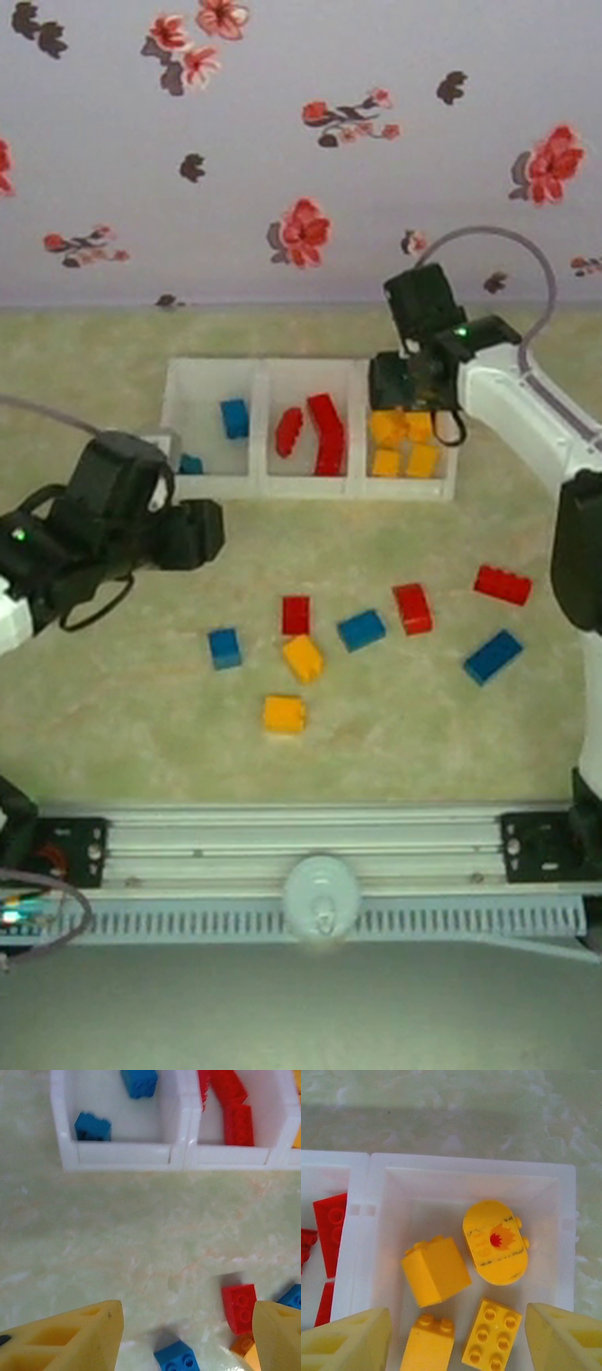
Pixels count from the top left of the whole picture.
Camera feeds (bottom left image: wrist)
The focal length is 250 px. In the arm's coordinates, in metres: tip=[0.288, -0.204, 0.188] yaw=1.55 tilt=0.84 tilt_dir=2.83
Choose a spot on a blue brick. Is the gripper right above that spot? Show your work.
Blue brick: pixel (177, 1358)
Spot straight below the gripper: (136, 1293)
Error right in the image ≈ 0.036 m
Error up in the image ≈ -0.055 m
Image right, in the arm's axes = (cos(yaw), sin(yaw)) = (cos(1.55), sin(1.55)) = (0.021, 1.000)
Image up, in the arm's axes = (-sin(yaw), cos(yaw)) = (-1.000, 0.021)
Move = error right × image right + error up × image up = 0.036 × (0.021, 1.000) + (-0.055) × (-1.000, 0.021) = (0.056, 0.035) m
Goal = tip + move = (0.288, -0.204) + (0.056, 0.035) = (0.344, -0.169) m
Length of the move = √(0.056² + 0.035²) = 0.066 m
Lined up (within 0.02 m)? 0.066 ≥ 0.02, so no
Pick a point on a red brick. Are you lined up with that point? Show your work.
Red brick: pixel (239, 1307)
Spot straight below the gripper: (136, 1293)
Error right in the image ≈ 0.107 m
Error up in the image ≈ -0.013 m
Image right, in the arm's axes = (cos(yaw), sin(yaw)) = (cos(1.55), sin(1.55)) = (0.021, 1.000)
Image up, in the arm's axes = (-sin(yaw), cos(yaw)) = (-1.000, 0.021)
Move = error right × image right + error up × image up = 0.107 × (0.021, 1.000) + (-0.013) × (-1.000, 0.021) = (0.015, 0.107) m
Goal = tip + move = (0.288, -0.204) + (0.015, 0.107) = (0.303, -0.097) m
Length of the move = √(0.015² + 0.107²) = 0.108 m
Lined up (within 0.02 m)? 0.108 ≥ 0.02, so no
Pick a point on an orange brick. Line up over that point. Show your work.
Orange brick: pixel (241, 1344)
Spot straight below the gripper: (136, 1293)
Error right in the image ≈ 0.115 m
Error up in the image ≈ -0.052 m
Image right, in the arm's axes = (cos(yaw), sin(yaw)) = (cos(1.55), sin(1.55)) = (0.021, 1.000)
Image up, in the arm's axes = (-sin(yaw), cos(yaw)) = (-1.000, 0.021)
Move = error right × image right + error up × image up = 0.115 × (0.021, 1.000) + (-0.052) × (-1.000, 0.021) = (0.054, 0.114) m
Goal = tip + move = (0.288, -0.204) + (0.054, 0.114) = (0.342, -0.090) m
Length of the move = √(0.054² + 0.114²) = 0.126 m
Lined up already (within 0.02 m)? 0.126 ≥ 0.02, so no
